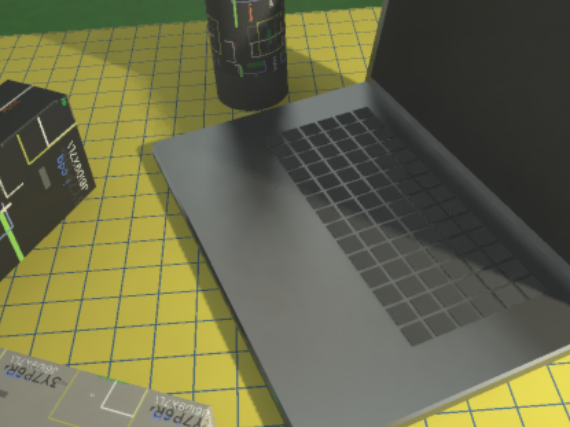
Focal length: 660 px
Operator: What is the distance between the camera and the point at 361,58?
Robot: Maybe 0.742 metres.
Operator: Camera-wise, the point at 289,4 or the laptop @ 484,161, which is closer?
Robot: Pretty sure it's the laptop @ 484,161.
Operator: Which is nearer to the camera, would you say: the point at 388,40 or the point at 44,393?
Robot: The point at 44,393 is closer.
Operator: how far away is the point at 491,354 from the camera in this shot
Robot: Its depth is about 0.433 metres.
